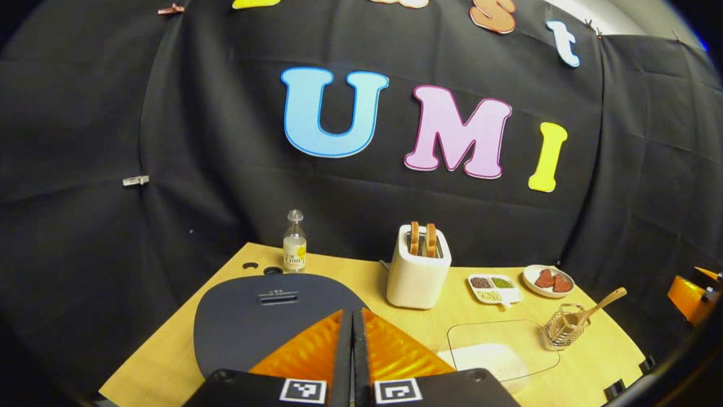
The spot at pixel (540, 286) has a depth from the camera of 65.3 centimetres.
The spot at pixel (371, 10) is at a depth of 63.5 centimetres.
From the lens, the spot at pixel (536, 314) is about 53.8 centimetres away.
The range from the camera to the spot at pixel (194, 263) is 81.4 centimetres.
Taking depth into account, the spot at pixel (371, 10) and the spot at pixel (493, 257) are 107.3 centimetres apart.
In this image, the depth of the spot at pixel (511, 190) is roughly 80.0 centimetres.
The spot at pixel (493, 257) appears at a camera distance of 86.1 centimetres.
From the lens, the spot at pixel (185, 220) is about 78.3 centimetres away.
